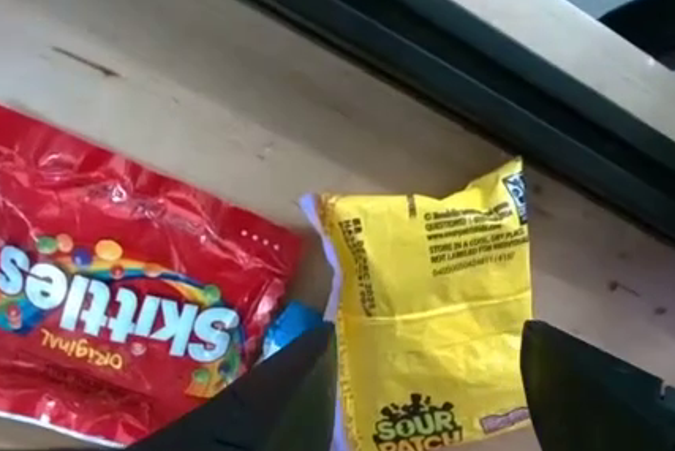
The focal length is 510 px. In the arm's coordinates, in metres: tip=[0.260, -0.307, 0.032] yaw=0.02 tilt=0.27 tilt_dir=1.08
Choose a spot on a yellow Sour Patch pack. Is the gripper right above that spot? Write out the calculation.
Yellow Sour Patch pack: at (429, 312)
Where the gripper would land: (420, 321)
Error right in the image ≈ 0.002 m
Error up in the image ≈ 0.002 m
Image right, in the arm's axes = (cos(yaw), sin(yaw)) = (cos(0.02), sin(0.02)) = (1.000, 0.020)
Image up, in the arm's axes = (-sin(yaw), cos(yaw)) = (-0.020, 1.000)
Move = error right × image right + error up × image up = 0.002 × (1.000, 0.020) + 0.002 × (-0.020, 1.000) = (0.002, 0.002) m
Goal = tip + move = (0.260, -0.307) + (0.002, 0.002) = (0.262, -0.305) m
Distance to move = √(0.002² + 0.002²) = 0.003 m
Lined up (within 0.02 m)? 0.003 < 0.02, so yes
